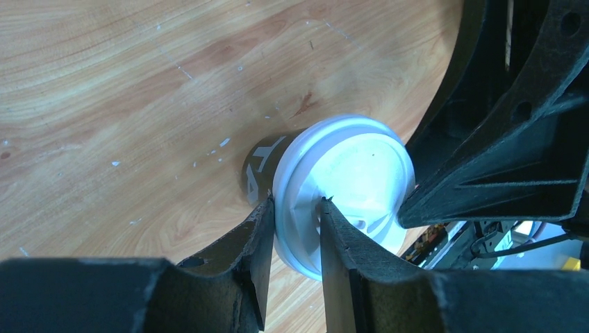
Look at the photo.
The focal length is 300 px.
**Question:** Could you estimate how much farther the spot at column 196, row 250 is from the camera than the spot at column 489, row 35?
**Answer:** 7.2 cm

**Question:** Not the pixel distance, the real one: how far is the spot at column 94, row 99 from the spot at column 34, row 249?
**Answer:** 9.3 cm

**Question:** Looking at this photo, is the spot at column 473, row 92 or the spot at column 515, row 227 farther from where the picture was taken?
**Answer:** The spot at column 515, row 227

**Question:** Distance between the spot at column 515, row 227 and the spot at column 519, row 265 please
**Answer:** 6.9 cm

